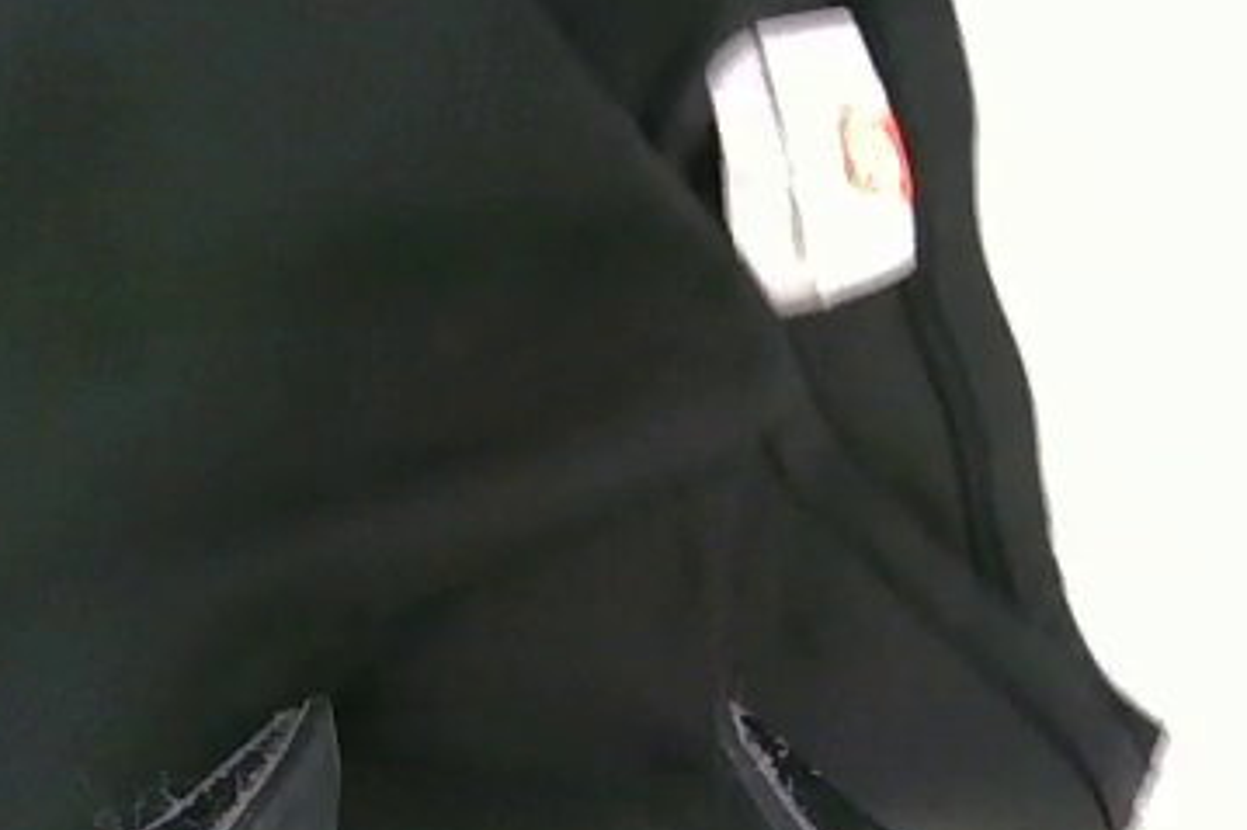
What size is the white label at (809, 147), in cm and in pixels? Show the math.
True size ~ 3.4 cm
Edges: (784, 17), (840, 300)
Size in the image = sqrt((840 - 784)**2 + (300 - 17)**2) = 288 px
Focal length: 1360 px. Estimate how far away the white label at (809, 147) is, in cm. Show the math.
Distance from the camera = focal length * true size / size in the image = 1360 * 3.4 / 288 = 16.1 cm
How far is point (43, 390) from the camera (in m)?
0.138
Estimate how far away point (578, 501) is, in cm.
15.6
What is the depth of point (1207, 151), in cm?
18.9
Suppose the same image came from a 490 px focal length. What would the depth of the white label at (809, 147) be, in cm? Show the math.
Distance from the camera = focal length * true size / size in the image = 490 * 3.4 / 288 = 5.8 cm
